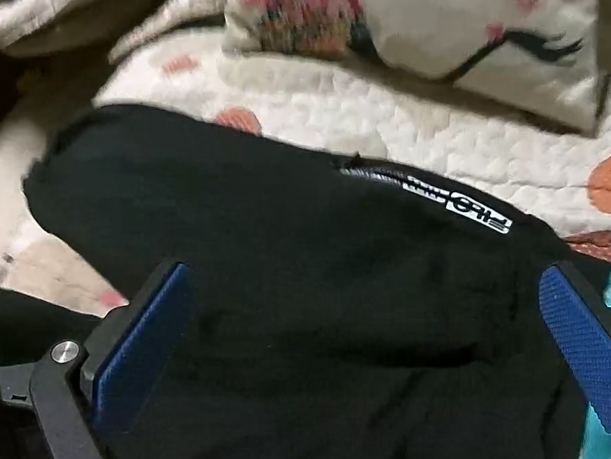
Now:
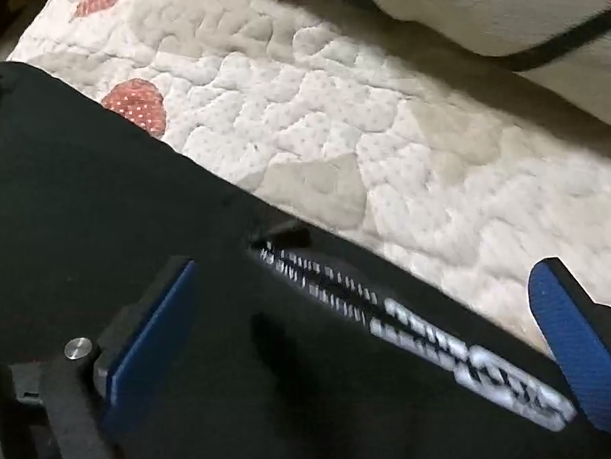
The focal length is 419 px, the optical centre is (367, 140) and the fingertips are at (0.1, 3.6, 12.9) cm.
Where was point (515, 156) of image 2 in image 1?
[459, 123]
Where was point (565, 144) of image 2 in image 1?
[484, 116]
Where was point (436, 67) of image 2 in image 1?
[412, 89]
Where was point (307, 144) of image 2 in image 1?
[351, 129]
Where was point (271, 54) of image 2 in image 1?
[321, 89]
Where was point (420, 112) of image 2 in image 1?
[406, 110]
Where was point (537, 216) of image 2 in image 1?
[474, 148]
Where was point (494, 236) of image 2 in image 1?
[453, 158]
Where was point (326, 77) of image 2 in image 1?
[355, 98]
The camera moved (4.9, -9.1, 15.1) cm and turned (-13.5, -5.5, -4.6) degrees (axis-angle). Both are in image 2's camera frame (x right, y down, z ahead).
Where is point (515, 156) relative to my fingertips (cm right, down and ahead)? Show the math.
Same point in image 1: (459, 123)
Lens distortion: small
With the camera's turn undone = (459, 123) rotated by (13.5, 5.5, 4.6) degrees = (512, 29)
Parallax in y = 29 - 156 = -127 px
Pixels from centre = 29 - 140 = -111 px
Depth = (focal length · move down - pixels from centre · move ahead) / parallax = (419 · (-9.1) - (-111) · 15.1) / (-127) = (-3812.9 - (-1676.1)) / (-127) = -2136.8 / (-127) = 16.8 cm
Right of the camera ≈ 6.2 cm
Down from the camera ≈ 0.6 cm
Offset = (right, down, depth) - fingertips = (6.2, 0.6, 16.8) - (0.1, 3.6, 12.9) = (6.1, -3.0, 3.9) cm
Between the fingers? no
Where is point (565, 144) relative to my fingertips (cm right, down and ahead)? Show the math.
Same point in image 1: (484, 116)
Lens distortion: significant, but it mostly cancels in the depth
With the camera's turn undone = (484, 116) rotated by (13.5, 5.5, 4.6) degrees = (540, 23)
Parallax in y = 23 - 144 = -121 px
Pixels from centre = 23 - 140 = -117 px
Depth = (focal length · move down - pixels from centre · move ahead) / parallax = (419 · (-9.1) - (-117) · 15.1) / (-121) = (-3812.9 - (-1766.7)) / (-121) = -2046.2 / (-121) = 16.9 cm
Right of the camera ≈ 8.7 cm
Down from the camera ≈ 0.2 cm
Offset = (right, down, depth) - fingertips = (8.7, 0.2, 16.9) - (0.1, 3.6, 12.9) = (8.6, -3.4, 4.0) cm
Between the fingers? no
